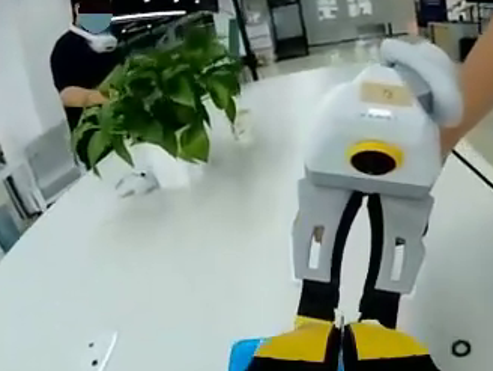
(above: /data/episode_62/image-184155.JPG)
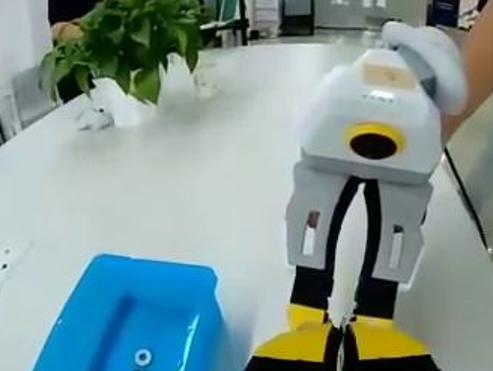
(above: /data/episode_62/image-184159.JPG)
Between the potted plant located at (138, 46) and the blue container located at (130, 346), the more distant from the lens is the potted plant.
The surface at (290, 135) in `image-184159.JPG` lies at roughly 55.2 centimeters from the camera.
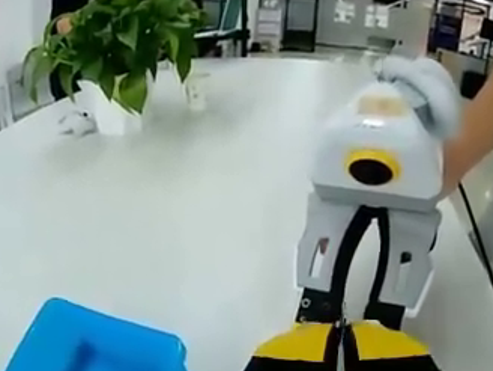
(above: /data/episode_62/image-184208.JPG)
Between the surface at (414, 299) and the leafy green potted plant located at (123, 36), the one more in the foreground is the surface at (414, 299).
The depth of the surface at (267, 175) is 45.5 centimeters.
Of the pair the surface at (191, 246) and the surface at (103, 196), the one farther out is the surface at (103, 196).
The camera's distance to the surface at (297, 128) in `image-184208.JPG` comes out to 62.9 centimeters.
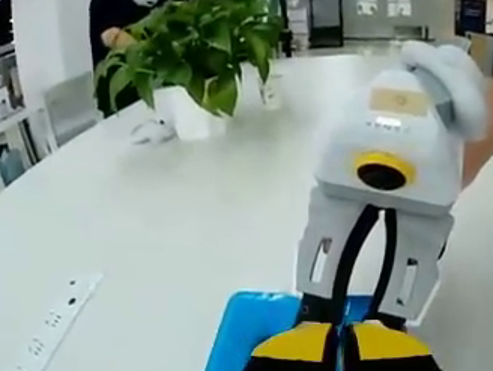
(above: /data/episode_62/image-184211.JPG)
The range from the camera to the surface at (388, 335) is 9.0 centimeters.
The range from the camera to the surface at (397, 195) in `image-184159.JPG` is 17.2 centimeters.
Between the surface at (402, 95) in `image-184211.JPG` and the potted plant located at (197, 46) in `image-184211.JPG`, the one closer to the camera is the surface at (402, 95) in `image-184211.JPG`.
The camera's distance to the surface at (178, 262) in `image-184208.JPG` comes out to 30.8 centimeters.
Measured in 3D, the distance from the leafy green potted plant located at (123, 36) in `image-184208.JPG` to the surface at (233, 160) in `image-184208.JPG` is 28.0 centimeters.
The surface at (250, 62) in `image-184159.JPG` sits 121.5 centimeters from the camera.
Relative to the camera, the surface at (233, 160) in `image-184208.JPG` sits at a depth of 50.5 centimeters.
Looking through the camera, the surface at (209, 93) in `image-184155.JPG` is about 61.6 centimeters away.
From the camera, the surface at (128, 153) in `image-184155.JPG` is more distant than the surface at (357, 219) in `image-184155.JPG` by 20.1 centimeters.
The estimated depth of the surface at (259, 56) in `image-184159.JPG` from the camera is 133.5 centimeters.
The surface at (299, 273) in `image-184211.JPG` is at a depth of 17.4 centimeters.
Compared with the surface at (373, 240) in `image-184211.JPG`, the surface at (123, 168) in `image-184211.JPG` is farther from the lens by 31.3 centimeters.
